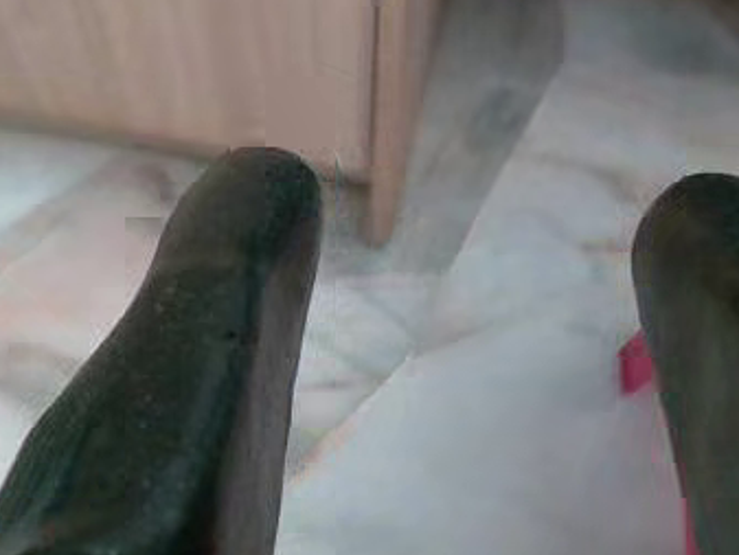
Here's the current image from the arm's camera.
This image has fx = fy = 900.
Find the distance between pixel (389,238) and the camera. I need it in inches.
28.7
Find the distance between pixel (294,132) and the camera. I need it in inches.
24.6
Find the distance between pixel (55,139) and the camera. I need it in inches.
30.5
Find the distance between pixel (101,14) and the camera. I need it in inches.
22.2
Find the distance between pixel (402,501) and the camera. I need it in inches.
24.2
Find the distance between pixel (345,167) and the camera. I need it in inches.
25.6
